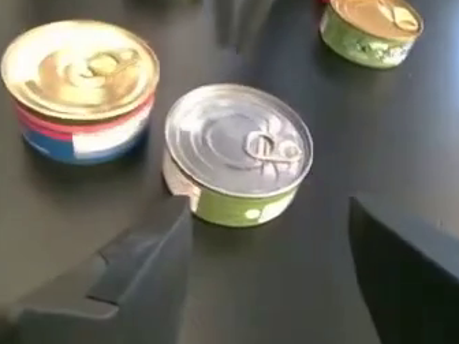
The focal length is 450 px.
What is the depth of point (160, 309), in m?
0.076
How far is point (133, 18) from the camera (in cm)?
37.7
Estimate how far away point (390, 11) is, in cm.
40.7
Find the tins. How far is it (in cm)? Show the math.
Pixel: (238, 154)
Endpoints: (237, 85), (237, 227)
Span in pixels = 227 - 85 = 142 px
Physical span ≈ 8.0 cm
Depth = focal length × physical span / span in pixels = 450 × 8.0 / 142 = 25.4 cm
